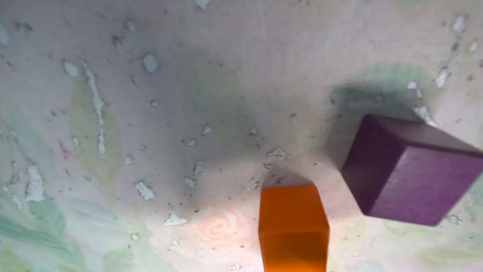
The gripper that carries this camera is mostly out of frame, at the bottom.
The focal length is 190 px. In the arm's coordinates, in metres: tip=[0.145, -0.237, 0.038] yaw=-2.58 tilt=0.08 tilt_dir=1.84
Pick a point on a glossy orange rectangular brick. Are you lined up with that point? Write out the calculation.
Glossy orange rectangular brick: at (291, 251)
Going straight down, the gripper lands at: (263, 271)
Gap right in the picture ≈ 0.012 m
Gap up in the picture ≈ 0.019 m
Picture right, in the arm's axes = (cos(yaw), sin(yaw)) = (cos(-2.58), sin(-2.58)) = (-0.846, -0.533)
Picture up, in the arm's axes = (-sin(yaw), cos(yaw)) = (0.533, -0.846)
Move = gap right × picture right + gap up × picture up = 0.012 × (-0.846, -0.533) + 0.019 × (0.533, -0.846) = (0.000, -0.022) m
New position = tip + move = (0.145, -0.237) + (0.000, -0.022) = (0.145, -0.259) m
Length of the move = √(0.000² + (-0.022)²) = 0.022 m
Lined up (within 0.02 m)? 0.022 ≥ 0.02, so no
